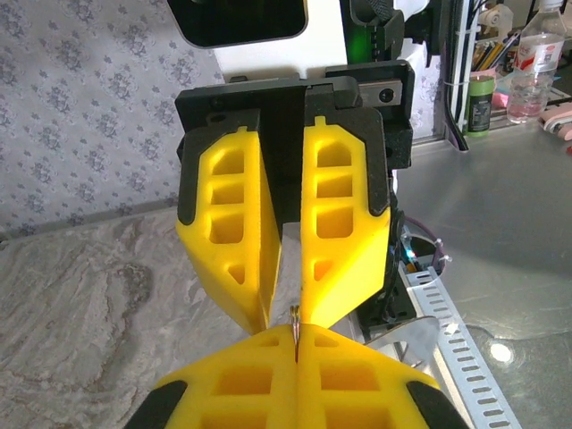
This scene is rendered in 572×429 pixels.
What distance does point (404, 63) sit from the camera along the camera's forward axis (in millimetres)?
135

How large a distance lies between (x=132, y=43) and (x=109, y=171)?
0.267 m

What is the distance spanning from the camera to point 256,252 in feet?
0.327

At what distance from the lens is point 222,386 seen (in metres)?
0.070

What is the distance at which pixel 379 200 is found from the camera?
0.331 ft

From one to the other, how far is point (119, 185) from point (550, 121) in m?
0.882

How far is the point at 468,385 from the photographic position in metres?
0.359

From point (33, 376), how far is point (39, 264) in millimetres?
248

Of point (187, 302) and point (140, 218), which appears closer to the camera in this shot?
point (187, 302)

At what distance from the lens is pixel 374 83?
0.137 meters

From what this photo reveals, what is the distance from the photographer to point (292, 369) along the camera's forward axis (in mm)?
68

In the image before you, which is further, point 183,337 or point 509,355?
point 183,337

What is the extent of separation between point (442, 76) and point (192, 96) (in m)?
0.646

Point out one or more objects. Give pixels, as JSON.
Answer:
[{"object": "keyring", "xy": [294, 323]}]

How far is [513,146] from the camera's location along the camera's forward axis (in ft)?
2.167

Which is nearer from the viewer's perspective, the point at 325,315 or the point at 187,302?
the point at 325,315

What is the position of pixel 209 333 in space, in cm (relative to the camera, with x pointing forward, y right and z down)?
(46.1, -10.7, 15.6)

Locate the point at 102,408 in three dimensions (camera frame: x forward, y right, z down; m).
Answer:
(0.407, -0.221, 0.227)
